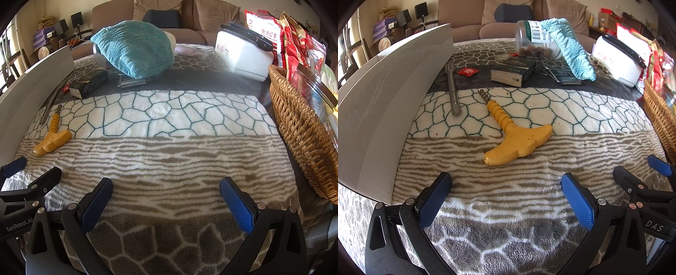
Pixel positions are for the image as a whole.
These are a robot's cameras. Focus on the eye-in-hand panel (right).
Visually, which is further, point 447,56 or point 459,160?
point 447,56

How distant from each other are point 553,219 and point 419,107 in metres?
0.224

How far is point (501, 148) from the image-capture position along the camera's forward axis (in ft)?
0.375

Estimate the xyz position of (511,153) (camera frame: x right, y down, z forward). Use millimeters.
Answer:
(5, 15, 113)

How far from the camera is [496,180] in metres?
0.110

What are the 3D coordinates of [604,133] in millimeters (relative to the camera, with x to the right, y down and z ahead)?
(136, -4, 143)

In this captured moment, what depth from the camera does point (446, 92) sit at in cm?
18.8

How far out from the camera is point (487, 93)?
183 mm

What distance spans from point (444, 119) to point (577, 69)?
21.1 centimetres

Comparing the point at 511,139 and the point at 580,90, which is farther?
the point at 580,90

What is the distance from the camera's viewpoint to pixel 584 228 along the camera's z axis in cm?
7.8

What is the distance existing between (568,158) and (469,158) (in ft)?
0.326

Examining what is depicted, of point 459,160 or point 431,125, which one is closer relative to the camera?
point 459,160

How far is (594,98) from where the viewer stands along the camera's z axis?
188 millimetres

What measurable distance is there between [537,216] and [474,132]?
0.104m

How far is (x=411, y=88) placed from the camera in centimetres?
13.8

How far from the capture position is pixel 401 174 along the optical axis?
0.346 ft
